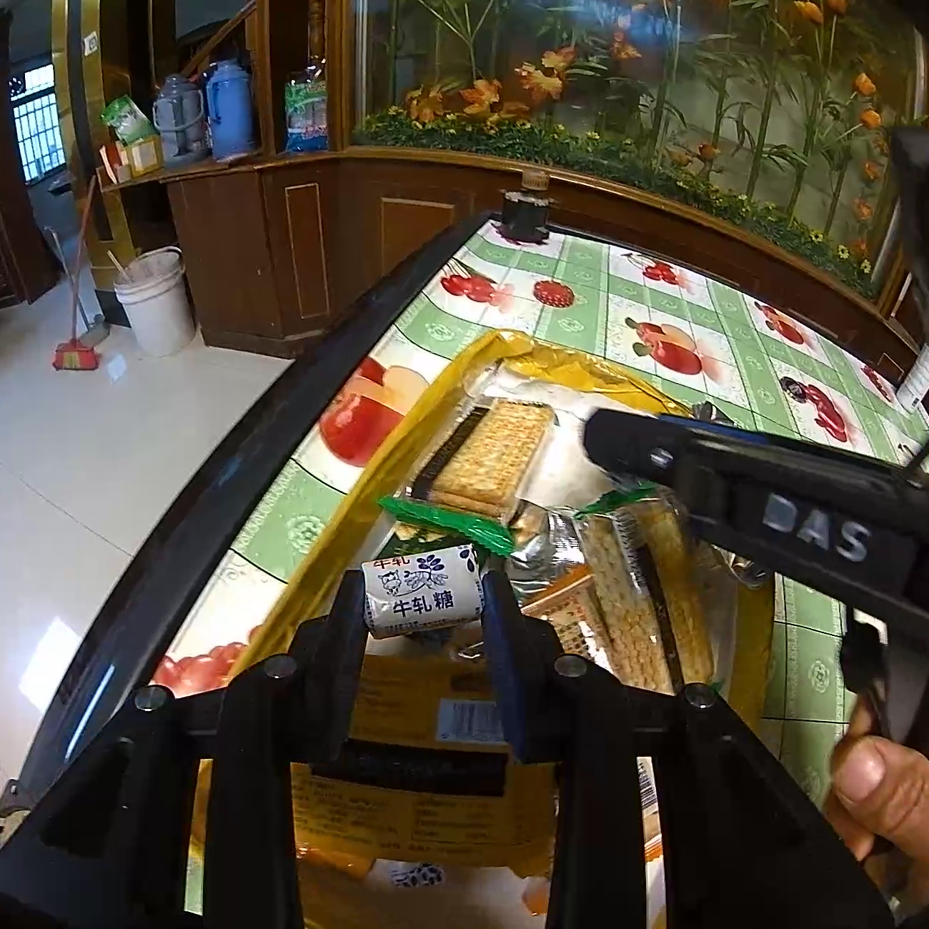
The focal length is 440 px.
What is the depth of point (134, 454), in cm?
122.9
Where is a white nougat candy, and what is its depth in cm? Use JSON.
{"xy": [421, 595], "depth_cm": 11.4}
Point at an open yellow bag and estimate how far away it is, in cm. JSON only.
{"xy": [374, 465], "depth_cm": 18.1}
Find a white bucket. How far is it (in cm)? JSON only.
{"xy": [156, 301], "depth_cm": 138.2}
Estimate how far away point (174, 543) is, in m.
0.197
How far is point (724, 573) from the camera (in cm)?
18.5
